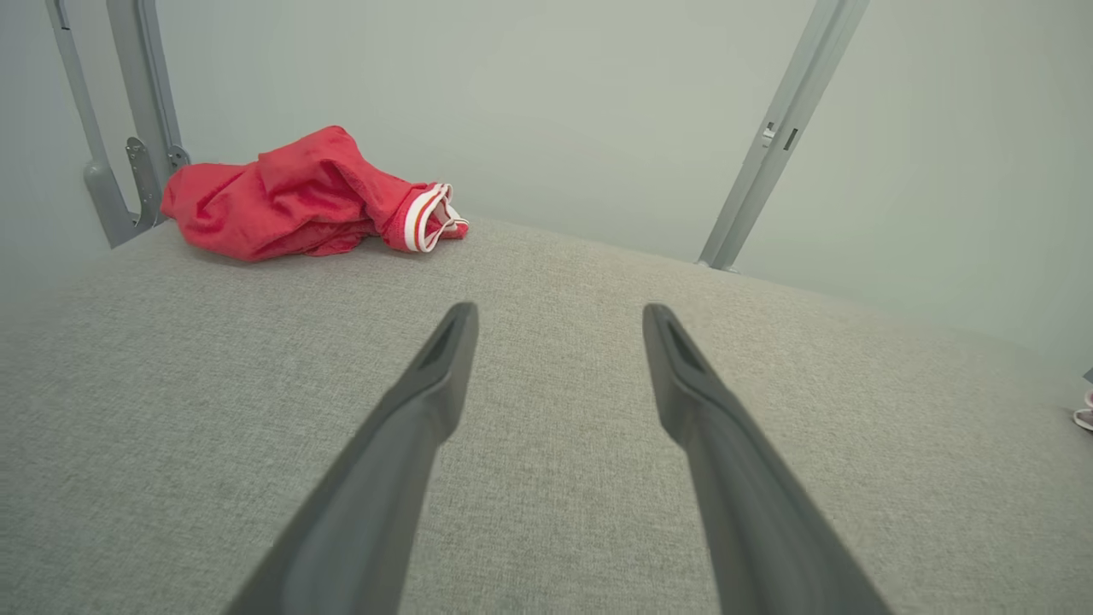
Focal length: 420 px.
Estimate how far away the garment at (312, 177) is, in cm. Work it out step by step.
Physical size: about 9.0 cm
Edge pixels: (310, 133), (317, 255)
Size in the image = sqrt((317 - 310)^2 + (255 - 133)^2) = 122 px
Distance = focal length * physical size / size in the image = 420 * 9.0 / 122 = 31.0 cm
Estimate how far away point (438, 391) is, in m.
0.078
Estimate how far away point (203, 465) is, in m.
0.181
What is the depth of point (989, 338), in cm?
50.0
